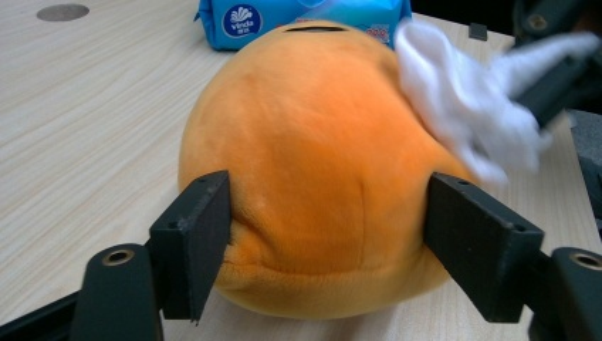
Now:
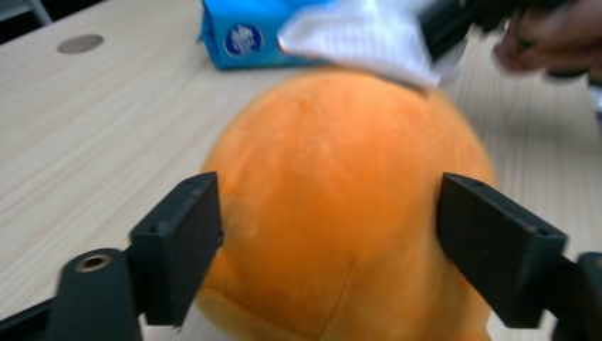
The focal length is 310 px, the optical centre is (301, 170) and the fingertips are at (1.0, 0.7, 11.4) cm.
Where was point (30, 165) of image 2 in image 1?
[9, 130]
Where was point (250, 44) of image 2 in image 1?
[249, 25]
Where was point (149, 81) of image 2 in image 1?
[142, 55]
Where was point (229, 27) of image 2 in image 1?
[228, 7]
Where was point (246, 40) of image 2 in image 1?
[245, 20]
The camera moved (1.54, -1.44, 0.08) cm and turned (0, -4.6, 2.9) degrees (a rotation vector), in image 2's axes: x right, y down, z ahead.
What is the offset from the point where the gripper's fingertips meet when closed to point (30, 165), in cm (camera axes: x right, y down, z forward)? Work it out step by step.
Same point in image 1: (9, 130)
Lens distortion: small
Corrected for the turn = (9, 130) rotated by (0, 4.6, -2.9) degrees = (51, 146)
Shift in x = 51 − 30 = 21 px
Pixels from centre = 51 − 301 = -250 px
Depth = (focal length × move right − pixels from centre × move ahead) ÷ shift = (310 × 1.54 − (-250) × 0.08) ÷ 21 = (477.4 − (-20)) ÷ 21 = 497.4 ÷ 21 = 23.7 cm
Right of the camera ≈ -21.0 cm
Down from the camera ≈ -0.4 cm
Offset = (right, down, depth) − fingertips = (-21.0, -0.4, 23.7) − (1.0, 0.7, 11.4) = (-22.0, -1.1, 12.3) cm
Is that point where the fingertips would close? no
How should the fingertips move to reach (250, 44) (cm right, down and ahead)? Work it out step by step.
Same point in image 1: (249, 25)
Lens distortion: small
Corrected for the turn = (249, 25) rotated by (0, 4.6, -2.9) degrees = (267, 29)
Shift in x = 267 − 250 = 17 px
Pixels from centre = 267 − 301 = -34 px
Depth = (focal length × move right − pixels from centre × move ahead) ÷ shift = (310 × 1.54 − (-34) × 0.08) ÷ 17 = (477.4 − (-2.72)) ÷ 17 = 480.12 ÷ 17 = 28.2 cm
Right of the camera = (x − centre x) × depth ÷ focal length = (250 − 301) × 28.2 ÷ 310 = -4.6 cm
Down from the camera = (y − centre y) × depth ÷ focal length = (44 − 170) × 28.2 ÷ 310 = -11.5 cm
Offset = (right, down, depth) − fingertips = (-4.6, -11.5, 28.2) − (1.0, 0.7, 11.4) = (-5.6, -12.2, 16.8) cm
Is that point where the fingertips would close? no
